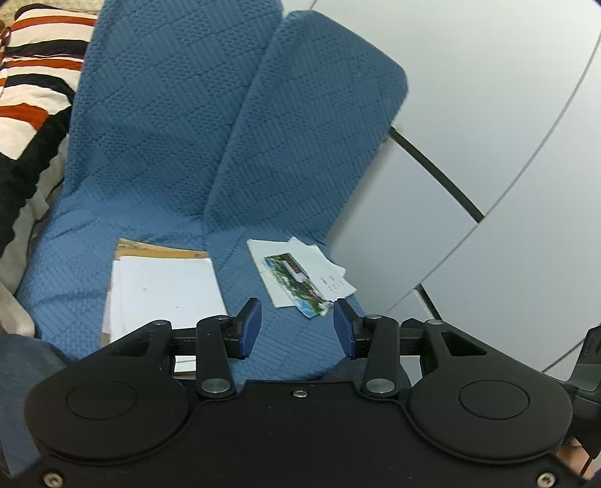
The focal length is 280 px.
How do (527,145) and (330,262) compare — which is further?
(330,262)

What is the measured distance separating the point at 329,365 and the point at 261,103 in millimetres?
555

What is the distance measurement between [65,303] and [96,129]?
0.359 m

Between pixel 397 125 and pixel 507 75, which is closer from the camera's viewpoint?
pixel 507 75

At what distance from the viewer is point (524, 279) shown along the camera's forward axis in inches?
18.14

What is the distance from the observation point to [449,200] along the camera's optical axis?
2.010 feet

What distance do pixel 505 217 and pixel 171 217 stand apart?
0.767 metres

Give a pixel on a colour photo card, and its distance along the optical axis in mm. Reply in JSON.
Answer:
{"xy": [296, 280], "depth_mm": 674}

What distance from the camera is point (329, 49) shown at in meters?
0.479

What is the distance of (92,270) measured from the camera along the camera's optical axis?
1.371 feet

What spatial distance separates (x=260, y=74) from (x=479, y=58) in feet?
1.788

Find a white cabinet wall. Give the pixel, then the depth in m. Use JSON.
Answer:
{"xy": [488, 113], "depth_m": 0.498}

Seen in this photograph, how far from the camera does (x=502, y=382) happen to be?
0.173ft

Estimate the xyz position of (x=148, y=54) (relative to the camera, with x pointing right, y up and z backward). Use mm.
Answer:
(-293, 369, -387)

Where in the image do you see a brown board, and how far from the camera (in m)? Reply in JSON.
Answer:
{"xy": [161, 251], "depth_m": 0.497}

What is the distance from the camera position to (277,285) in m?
0.634

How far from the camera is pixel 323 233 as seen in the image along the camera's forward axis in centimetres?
83.1

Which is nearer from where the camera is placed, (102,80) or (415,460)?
(415,460)

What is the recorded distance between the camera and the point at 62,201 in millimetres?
462

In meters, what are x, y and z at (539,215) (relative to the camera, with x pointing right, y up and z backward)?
(0.506, 0.066, -0.430)
